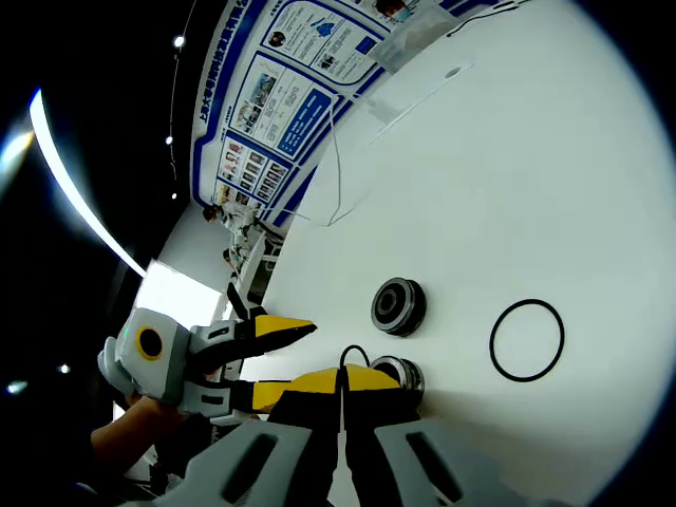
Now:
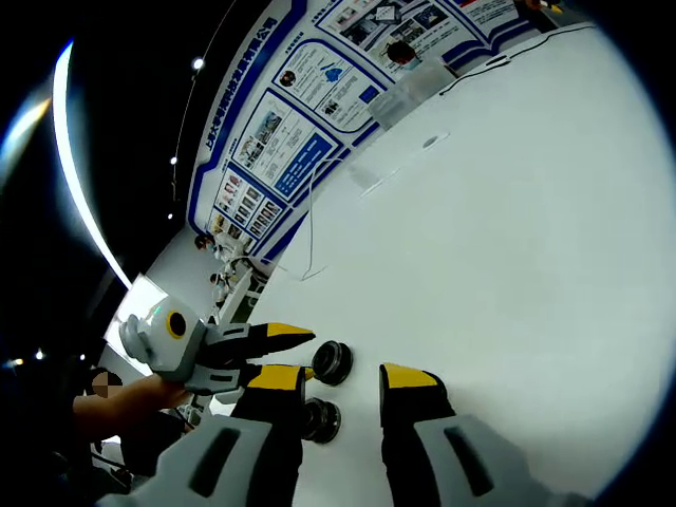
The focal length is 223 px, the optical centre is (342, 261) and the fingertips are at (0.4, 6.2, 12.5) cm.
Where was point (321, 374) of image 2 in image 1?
[390, 323]
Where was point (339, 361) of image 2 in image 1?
[413, 303]
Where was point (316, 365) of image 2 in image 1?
[381, 312]
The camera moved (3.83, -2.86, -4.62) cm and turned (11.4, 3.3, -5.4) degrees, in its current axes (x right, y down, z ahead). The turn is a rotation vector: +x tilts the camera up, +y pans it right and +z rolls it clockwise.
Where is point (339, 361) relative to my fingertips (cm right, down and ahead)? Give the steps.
In image 1: (413, 303)
Lens distortion: small
Corrected for the turn = (413, 303) rotated by (-11.4, -3.3, 5.4) degrees = (396, 357)
Disparity in x = 396 - 339 = 57 px
Pixels from centre = 396 - 342 = 54 px
Depth = (focal length * move right - pixels from centre * move ahead) / disparity = (223 * 3.83 - 54 * (-4.62)) / 57 = (854.09 - (-249.48)) / 57 = 1103.57 / 57 = 19.4 cm
Right of the camera ≈ -0.3 cm
Down from the camera ≈ 9.3 cm
Offset = (right, down, depth) - fingertips = (-0.3, 9.3, 19.4) - (0.4, 6.2, 12.5) = (-0.7, 3.1, 6.9) cm
Between the fingers? no
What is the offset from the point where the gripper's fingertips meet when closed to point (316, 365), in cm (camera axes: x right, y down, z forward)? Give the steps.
In image 1: (381, 312)
Lens distortion: small
Corrected for the turn = (381, 312) rotated by (-11.4, -3.3, 5.4) degrees = (363, 364)
Disparity in x = 363 - 316 = 47 px
Pixels from centre = 363 - 342 = 21 px
Depth = (focal length * move right - pixels from centre * move ahead) / disparity = (223 * 3.83 - 21 * (-4.62)) / 47 = (854.09 - (-97.02)) / 47 = 951.11 / 47 = 20.2 cm
Right of the camera ≈ -2.6 cm
Down from the camera ≈ 10.3 cm
Offset = (right, down, depth) - fingertips = (-2.6, 10.3, 20.2) - (0.4, 6.2, 12.5) = (-3.0, 4.1, 7.7) cm
Between the fingers? no
